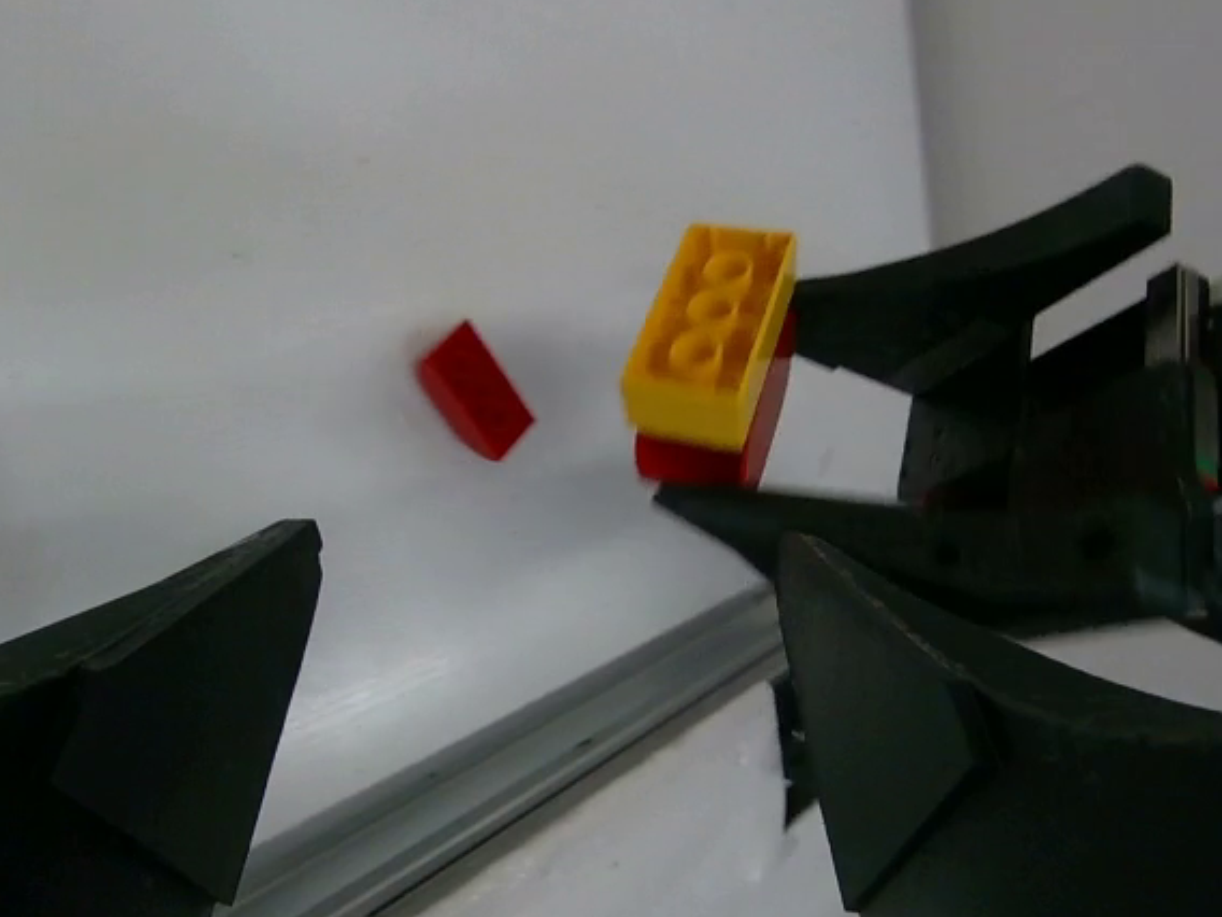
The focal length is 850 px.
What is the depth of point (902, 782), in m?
0.091
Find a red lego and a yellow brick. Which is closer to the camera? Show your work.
Red lego: pixel (463, 379), depth ≈ 39.5 cm
Yellow brick: pixel (693, 377), depth ≈ 21.4 cm
Depths: 21.4 < 39.5
Answer: yellow brick
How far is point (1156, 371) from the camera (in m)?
0.191
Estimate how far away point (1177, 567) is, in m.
0.172
